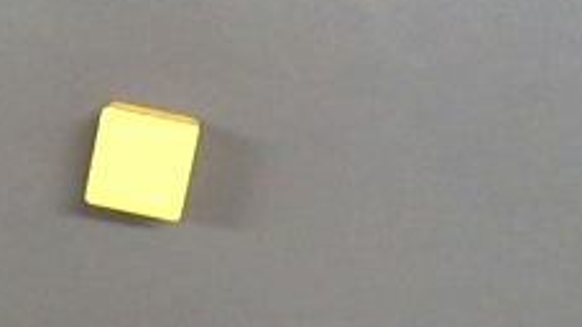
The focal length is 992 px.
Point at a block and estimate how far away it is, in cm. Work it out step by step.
Position in the image: (144, 164)
Opposite edges: (131, 217), (153, 110)
Apparent span = √((153 - 131)² + (217 - 110)²) = 109 px
True span ≈ 5.6 cm
Distance from the camera = focal length · true span / apparent span = 992 · 5.6 / 109 = 51.0 cm
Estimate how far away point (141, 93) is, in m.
0.546
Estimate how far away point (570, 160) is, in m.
0.546
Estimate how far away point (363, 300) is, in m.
0.562
